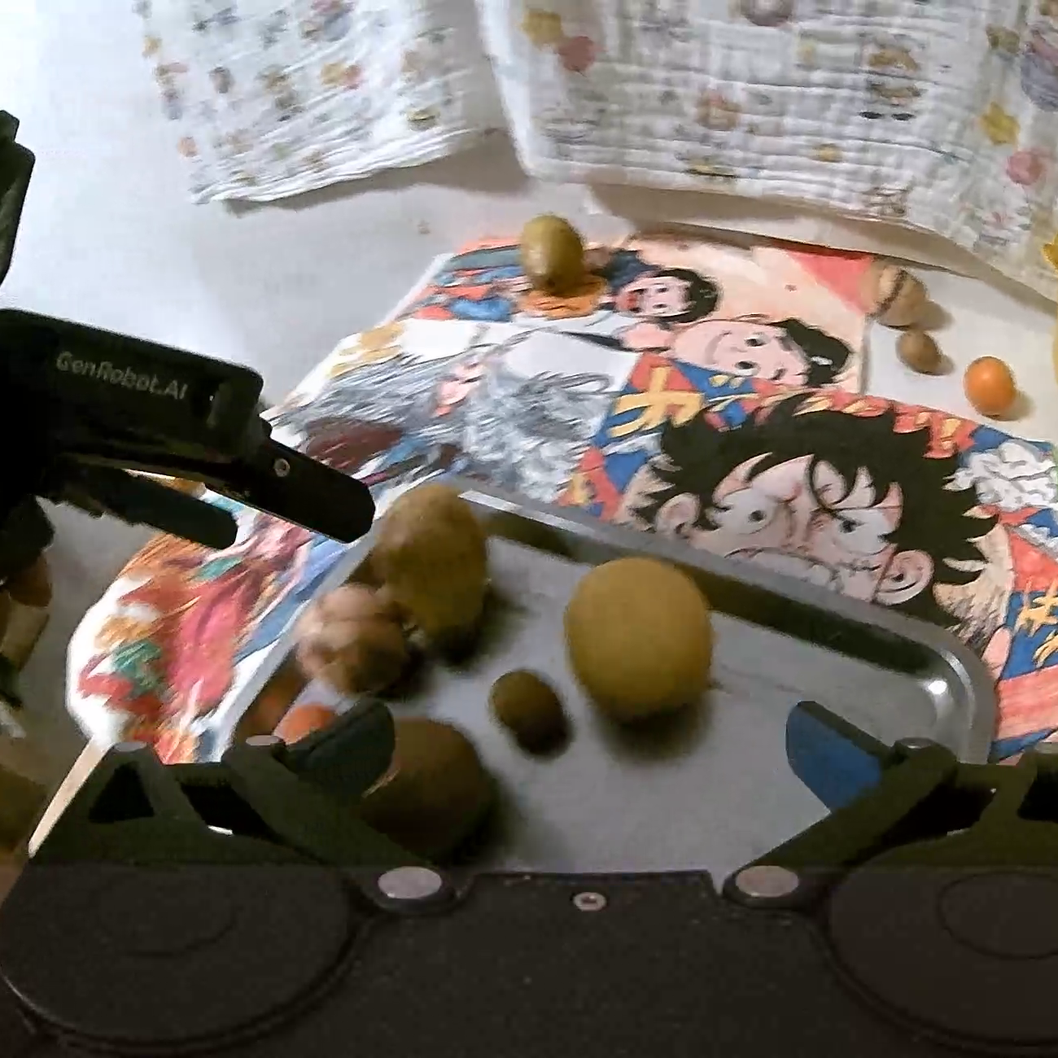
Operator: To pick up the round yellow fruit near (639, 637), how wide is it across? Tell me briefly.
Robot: Somewhere near 5.3 cm.
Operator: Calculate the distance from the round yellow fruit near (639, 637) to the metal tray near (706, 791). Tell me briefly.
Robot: 6.5 cm or so.
